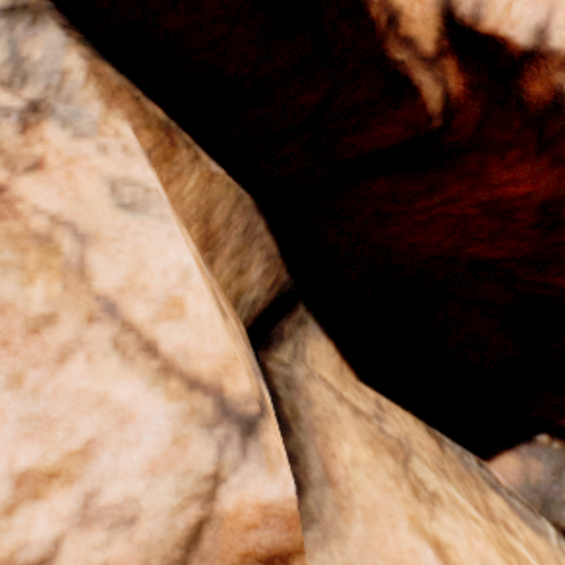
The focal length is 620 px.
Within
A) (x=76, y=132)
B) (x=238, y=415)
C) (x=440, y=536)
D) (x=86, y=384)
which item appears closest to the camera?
(x=86, y=384)

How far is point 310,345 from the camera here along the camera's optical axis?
5.81 m

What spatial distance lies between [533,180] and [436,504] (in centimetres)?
270

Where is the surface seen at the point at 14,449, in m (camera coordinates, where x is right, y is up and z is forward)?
(-1.26, -0.76, 3.08)

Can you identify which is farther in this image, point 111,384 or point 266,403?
point 266,403

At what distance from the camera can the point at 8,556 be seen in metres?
3.05

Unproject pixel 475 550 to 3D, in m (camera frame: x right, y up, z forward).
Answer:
(1.46, -1.98, 5.04)

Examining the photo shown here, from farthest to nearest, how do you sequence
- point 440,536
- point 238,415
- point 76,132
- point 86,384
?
1. point 440,536
2. point 76,132
3. point 238,415
4. point 86,384

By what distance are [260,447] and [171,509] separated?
523mm

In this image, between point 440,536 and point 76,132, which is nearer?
point 76,132

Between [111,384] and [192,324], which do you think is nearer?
[111,384]

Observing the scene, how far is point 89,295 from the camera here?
134 inches

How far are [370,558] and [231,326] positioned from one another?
192 cm

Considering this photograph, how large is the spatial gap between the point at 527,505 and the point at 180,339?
4697 mm

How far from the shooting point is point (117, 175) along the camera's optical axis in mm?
3902

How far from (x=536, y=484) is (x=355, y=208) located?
11.4ft

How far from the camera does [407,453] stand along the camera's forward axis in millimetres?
5589

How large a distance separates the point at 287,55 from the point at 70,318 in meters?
2.52

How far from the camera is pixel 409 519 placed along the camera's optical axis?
16.6 feet

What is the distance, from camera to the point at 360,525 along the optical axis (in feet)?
15.7

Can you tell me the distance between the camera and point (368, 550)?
4.67 meters

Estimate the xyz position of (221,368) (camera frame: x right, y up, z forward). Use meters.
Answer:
(-0.34, -0.45, 3.55)

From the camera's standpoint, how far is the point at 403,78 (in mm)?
4483
